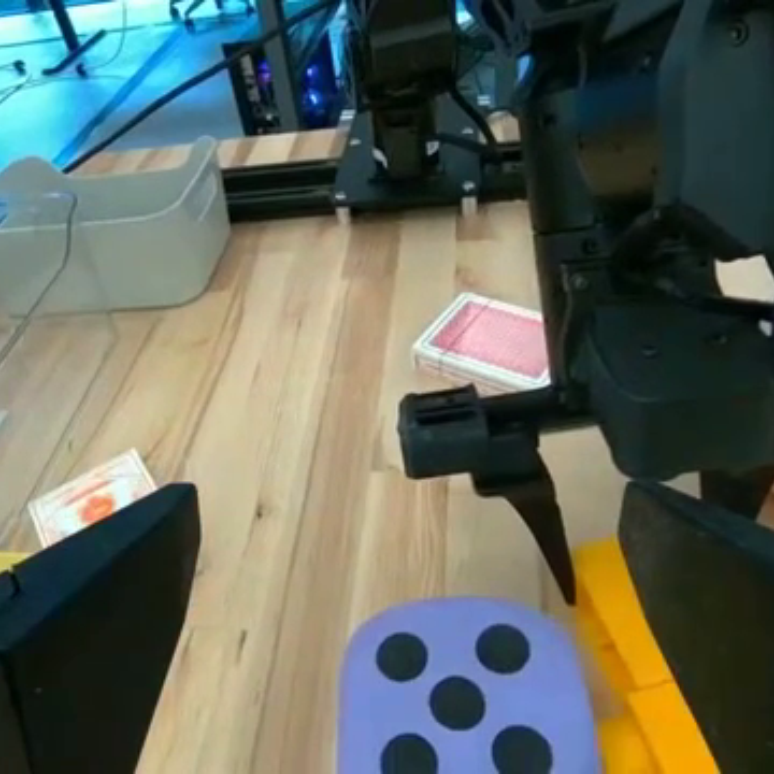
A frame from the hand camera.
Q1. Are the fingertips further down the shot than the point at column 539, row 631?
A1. No.

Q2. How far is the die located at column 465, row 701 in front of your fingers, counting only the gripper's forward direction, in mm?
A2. About 72 mm, forward only.

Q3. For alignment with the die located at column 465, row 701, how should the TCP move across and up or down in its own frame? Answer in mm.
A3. It's 23 mm right and 106 mm down in the gripper's frame.

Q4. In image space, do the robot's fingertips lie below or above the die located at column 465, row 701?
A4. In the picture, the robot's fingertips are above the die located at column 465, row 701.

